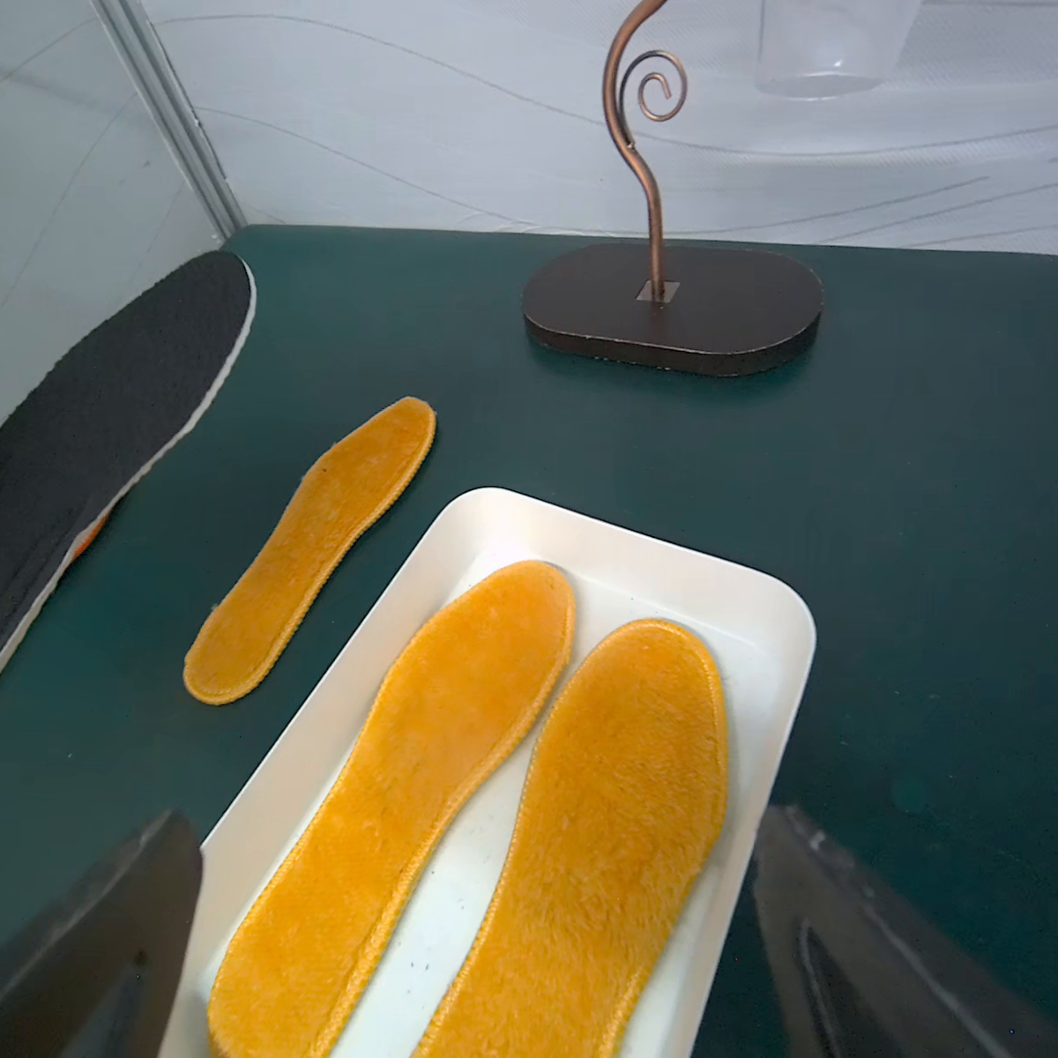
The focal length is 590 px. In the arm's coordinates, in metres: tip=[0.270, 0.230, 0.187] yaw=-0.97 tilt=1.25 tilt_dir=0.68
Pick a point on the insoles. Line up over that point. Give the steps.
Insoles: pixel (585, 865)
Going straight down, the gripper lands at: (576, 1019)
Gap right in the image ≈ 0.009 m
Gap up in the image ≈ 0.046 m
Image right, in the arm's axes = (cos(yaw), sin(yaw)) = (cos(-0.97), sin(-0.97)) = (0.565, -0.825)
Image up, in the arm's axes = (-sin(yaw), cos(yaw)) = (0.825, 0.565)
Move = gap right × image right + gap up × image up = 0.009 × (0.565, -0.825) + 0.046 × (0.825, 0.565) = (0.043, 0.019) m
New position = tip + move = (0.270, 0.230) + (0.043, 0.019) = (0.313, 0.249) m
Distance to move = √(0.043² + 0.019²) = 0.047 m
Lined up already (within 0.02 m)? 0.047 ≥ 0.02, so no
